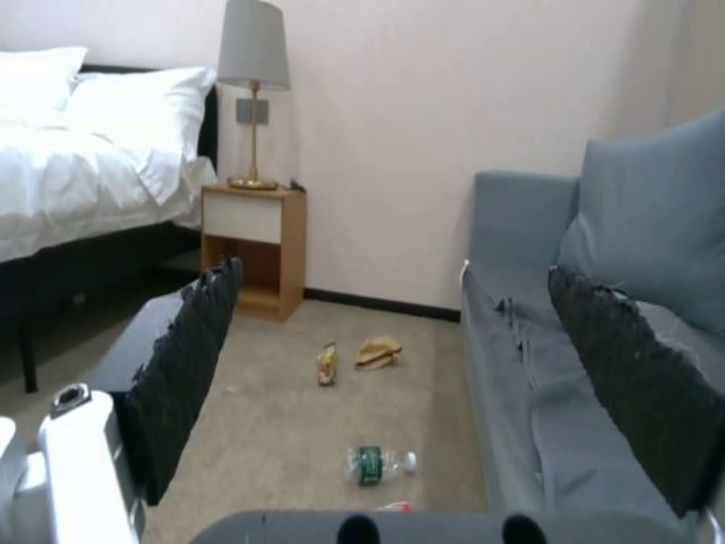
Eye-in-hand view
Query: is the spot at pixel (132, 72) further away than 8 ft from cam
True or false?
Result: false
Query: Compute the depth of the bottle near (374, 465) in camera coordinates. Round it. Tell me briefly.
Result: 3 ft.
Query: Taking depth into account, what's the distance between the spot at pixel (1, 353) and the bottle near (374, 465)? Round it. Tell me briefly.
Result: Around 4 ft, point to point.
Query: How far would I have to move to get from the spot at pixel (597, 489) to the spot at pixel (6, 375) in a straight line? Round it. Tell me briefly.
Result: Somewhere around 5 ft.
